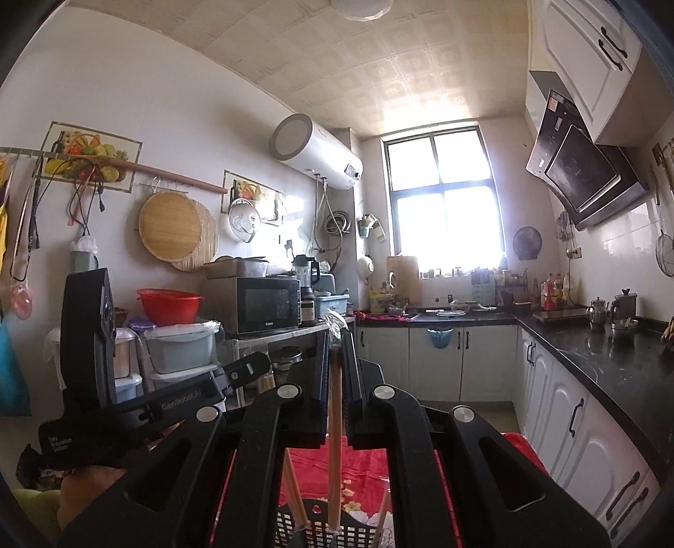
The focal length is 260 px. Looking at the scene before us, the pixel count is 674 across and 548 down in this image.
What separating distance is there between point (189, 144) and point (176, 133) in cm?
11.3

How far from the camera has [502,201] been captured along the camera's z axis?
194.4 centimetres

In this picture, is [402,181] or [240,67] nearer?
[240,67]

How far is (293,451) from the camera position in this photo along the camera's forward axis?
54.5cm

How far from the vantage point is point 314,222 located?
2.229m

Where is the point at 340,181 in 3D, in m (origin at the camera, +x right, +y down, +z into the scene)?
(0.048, -0.849, 2.195)

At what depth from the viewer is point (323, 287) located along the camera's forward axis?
1989mm

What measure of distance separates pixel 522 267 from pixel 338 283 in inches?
66.50

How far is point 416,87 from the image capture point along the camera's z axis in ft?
5.670

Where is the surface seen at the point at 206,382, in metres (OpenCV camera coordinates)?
(-0.070, 0.057, 0.121)

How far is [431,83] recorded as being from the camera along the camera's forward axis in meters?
1.655

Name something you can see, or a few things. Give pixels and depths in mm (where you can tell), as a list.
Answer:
- upright wooden stick [335, 422]
- black mesh basket [320, 523]
- microwave [253, 304]: 1144 mm
- black counter [611, 363]

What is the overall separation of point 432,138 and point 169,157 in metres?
2.520

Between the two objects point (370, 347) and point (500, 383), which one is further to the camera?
point (370, 347)

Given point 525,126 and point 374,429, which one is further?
point 525,126

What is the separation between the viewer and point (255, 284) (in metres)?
1.162

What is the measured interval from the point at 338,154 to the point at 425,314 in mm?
1458

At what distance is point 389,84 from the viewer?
68.20 inches
